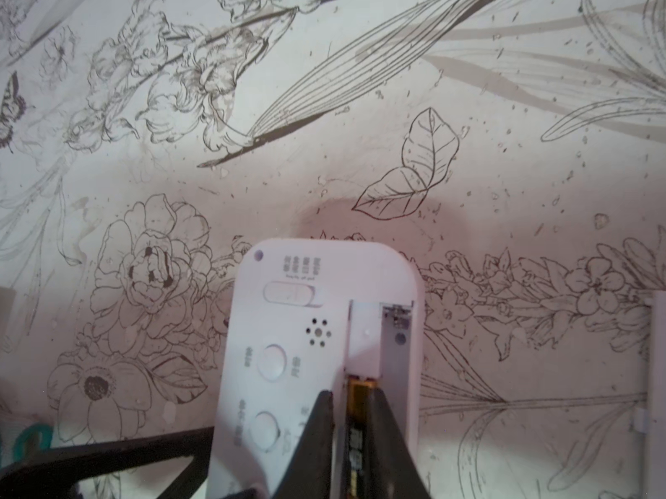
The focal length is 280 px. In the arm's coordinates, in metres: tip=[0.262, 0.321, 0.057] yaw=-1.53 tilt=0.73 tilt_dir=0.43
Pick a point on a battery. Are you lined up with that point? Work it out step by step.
Battery: pixel (360, 386)
Where the gripper would land if lowered vertically: (353, 405)
Gap right in the image ≈ 0.002 m
Gap up in the image ≈ 0.006 m
Image right, in the arm's axes = (cos(yaw), sin(yaw)) = (cos(-1.53), sin(-1.53)) = (0.041, -0.999)
Image up, in the arm's axes = (-sin(yaw), cos(yaw)) = (0.999, 0.041)
Move = gap right × image right + gap up × image up = 0.002 × (0.041, -0.999) + 0.006 × (0.999, 0.041) = (0.006, -0.002) m
Target = tip + move = (0.262, 0.321) + (0.006, -0.002) = (0.268, 0.319) m
Distance to move = √(0.006² + (-0.002)²) = 0.006 m
Lined up (within 0.02 m)? 0.006 < 0.02, so yes
